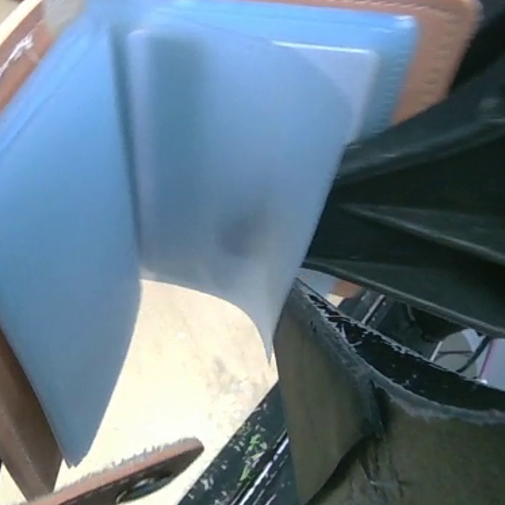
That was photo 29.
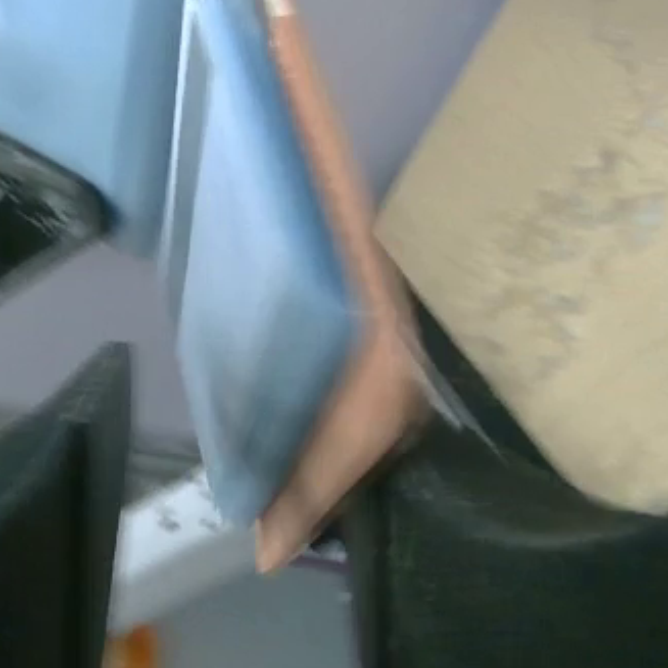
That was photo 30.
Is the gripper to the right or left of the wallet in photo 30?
Right
